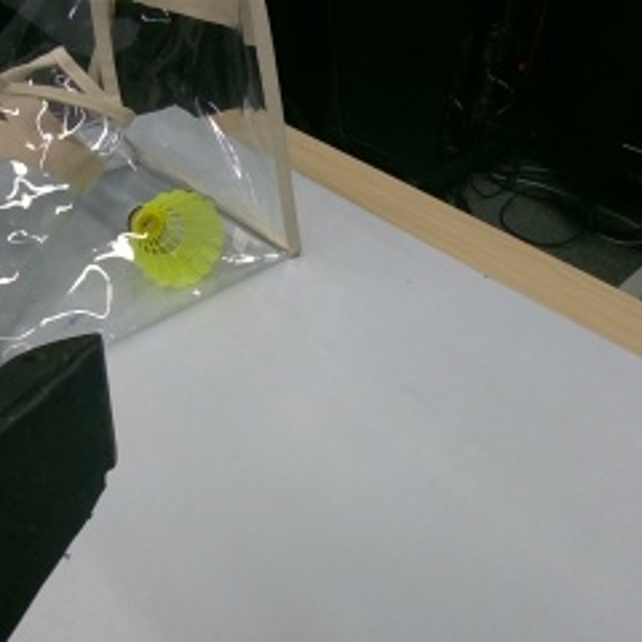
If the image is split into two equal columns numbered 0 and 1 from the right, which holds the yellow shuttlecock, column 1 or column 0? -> Column 1
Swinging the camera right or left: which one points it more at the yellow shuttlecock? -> Left
